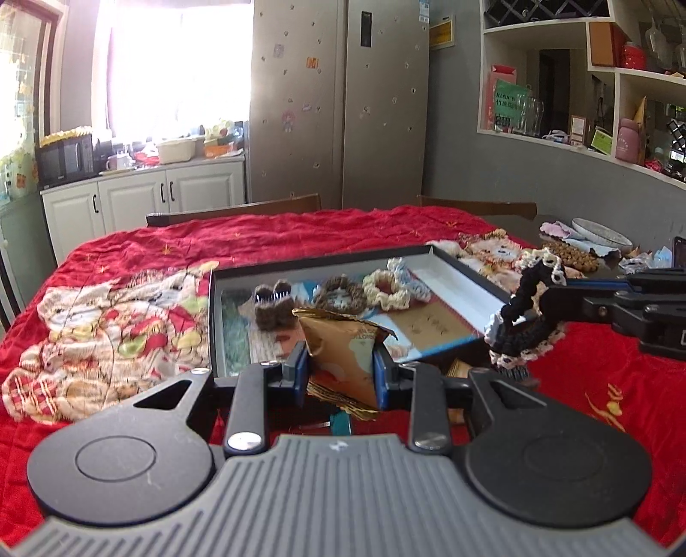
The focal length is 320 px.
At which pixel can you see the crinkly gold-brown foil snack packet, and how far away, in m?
[343,356], 0.137 m

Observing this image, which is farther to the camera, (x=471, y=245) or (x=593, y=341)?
(x=471, y=245)

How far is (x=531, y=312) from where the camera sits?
0.165 metres

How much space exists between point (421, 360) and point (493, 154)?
1288 mm

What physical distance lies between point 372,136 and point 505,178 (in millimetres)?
664

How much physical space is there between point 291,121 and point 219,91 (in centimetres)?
93.7

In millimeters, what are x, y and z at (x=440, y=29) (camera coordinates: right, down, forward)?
(546, -1319, 1297)

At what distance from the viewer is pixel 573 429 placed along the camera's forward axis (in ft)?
0.169

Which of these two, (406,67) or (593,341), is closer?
(593,341)

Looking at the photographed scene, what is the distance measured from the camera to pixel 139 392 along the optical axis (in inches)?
8.91

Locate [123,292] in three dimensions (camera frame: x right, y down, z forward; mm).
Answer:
(-304, 28, 375)

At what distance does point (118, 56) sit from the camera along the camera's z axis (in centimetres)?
142.0

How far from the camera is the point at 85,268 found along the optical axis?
42.4cm

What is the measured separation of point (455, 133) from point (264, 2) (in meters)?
1.119

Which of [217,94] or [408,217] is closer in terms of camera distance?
[408,217]

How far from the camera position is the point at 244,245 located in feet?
1.732

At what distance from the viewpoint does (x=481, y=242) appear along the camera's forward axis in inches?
22.84

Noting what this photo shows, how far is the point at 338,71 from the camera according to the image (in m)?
1.269
